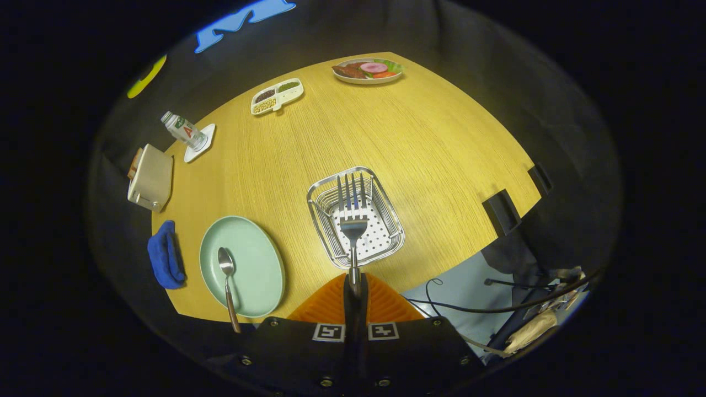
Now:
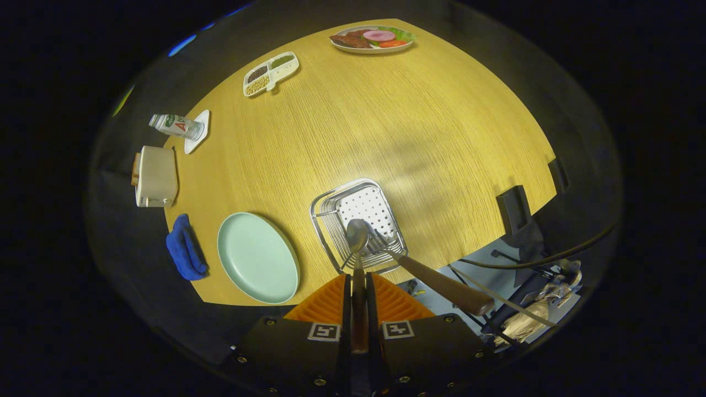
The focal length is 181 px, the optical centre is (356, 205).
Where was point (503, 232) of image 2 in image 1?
[495, 236]
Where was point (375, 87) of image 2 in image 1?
[368, 113]
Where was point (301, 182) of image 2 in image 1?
[296, 192]
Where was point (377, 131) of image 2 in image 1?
[369, 148]
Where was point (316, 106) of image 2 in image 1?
[316, 127]
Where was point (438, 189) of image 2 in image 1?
[426, 197]
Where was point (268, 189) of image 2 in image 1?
[262, 198]
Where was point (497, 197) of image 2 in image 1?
[483, 203]
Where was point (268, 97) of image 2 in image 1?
[272, 118]
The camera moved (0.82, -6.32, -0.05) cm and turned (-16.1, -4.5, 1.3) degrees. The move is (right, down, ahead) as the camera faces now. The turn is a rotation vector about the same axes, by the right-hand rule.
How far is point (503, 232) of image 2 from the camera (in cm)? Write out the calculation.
In image 1: (495, 236)
Lens distortion: too large to triangulate
Estimated depth ≈ 22.8 cm
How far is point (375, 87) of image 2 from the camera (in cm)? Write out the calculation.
In image 1: (368, 113)
Lens distortion: too large to triangulate
Estimated depth ≈ 26.1 cm
